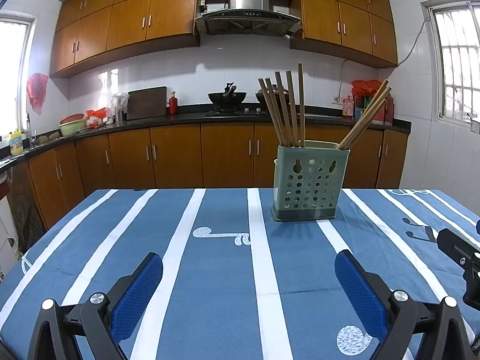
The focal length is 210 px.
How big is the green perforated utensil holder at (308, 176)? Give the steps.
True size ~ 15.5 cm
Edge pixels: (307, 220), (313, 141)
Apparent size = sqrt((313 - 307)**2 + (220 - 141)**2) = 79 px
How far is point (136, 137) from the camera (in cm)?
133.5
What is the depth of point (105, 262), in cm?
25.2
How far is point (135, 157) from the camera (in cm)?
139.3
